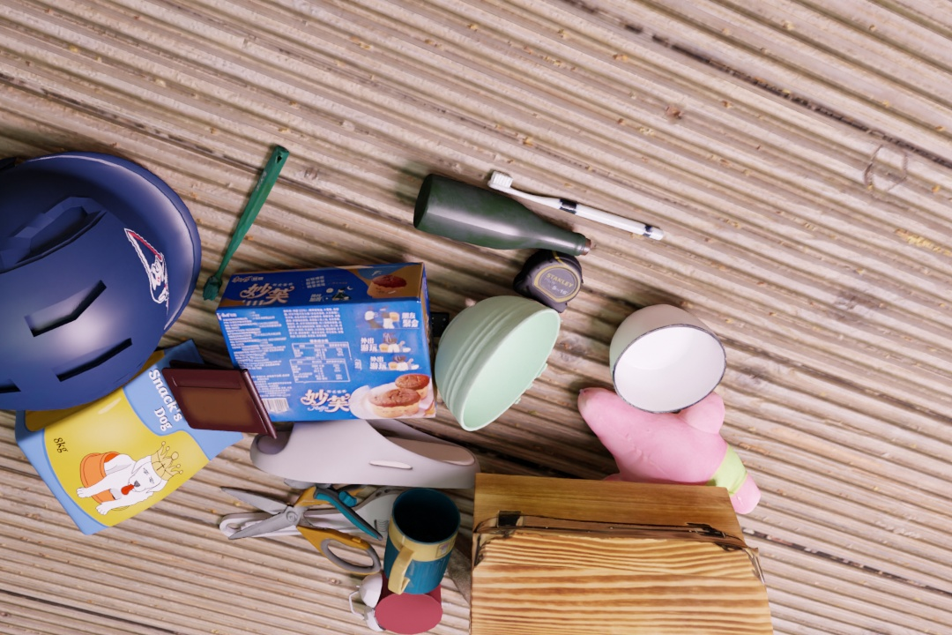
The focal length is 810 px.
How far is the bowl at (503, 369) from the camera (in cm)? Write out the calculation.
Edge pixels: (553, 308), (450, 412)
True size ≈ 15.0 cm
Size in the image = sqrt((553 - 450)^2 + (412 - 308)^2) = 146 px
Distance from the camera = focal length * true size / size in the image = 810 * 15.0 / 146 = 83.2 cm
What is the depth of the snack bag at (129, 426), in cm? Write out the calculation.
Edge pixels: (23, 454), (202, 360)
True size ≈ 22.9 cm
Size in the image = sqrt((202 - 23)^2 + (454 - 360)^2) = 202 px
Distance from the camera = focal length * true size / size in the image = 810 * 22.9 / 202 = 91.8 cm
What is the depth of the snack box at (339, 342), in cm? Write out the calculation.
Edge pixels: (221, 333), (429, 333)
True size ≈ 21.6 cm
Size in the image = 429 - 221 = 208 px
Distance from the camera = focal length * true size / size in the image = 810 * 21.6 / 208 = 84.1 cm
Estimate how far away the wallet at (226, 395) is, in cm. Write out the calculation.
Edge pixels: (162, 370), (275, 438)
True size ≈ 14.1 cm
Size in the image = sqrt((275 - 162)^2 + (438 - 370)^2) = 132 px
Distance from the camera = focal length * true size / size in the image = 810 * 14.1 / 132 = 86.5 cm
